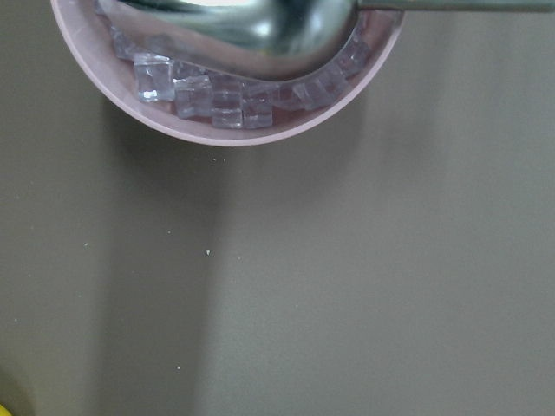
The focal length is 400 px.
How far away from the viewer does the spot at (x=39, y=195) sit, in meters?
Estimated at 0.322 meters.
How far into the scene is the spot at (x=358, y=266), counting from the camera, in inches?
Its depth is about 12.8 inches.
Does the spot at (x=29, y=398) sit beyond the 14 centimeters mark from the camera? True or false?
true
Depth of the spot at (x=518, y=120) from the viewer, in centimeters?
Around 31.7 centimeters.
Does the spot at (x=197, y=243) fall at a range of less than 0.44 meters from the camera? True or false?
true
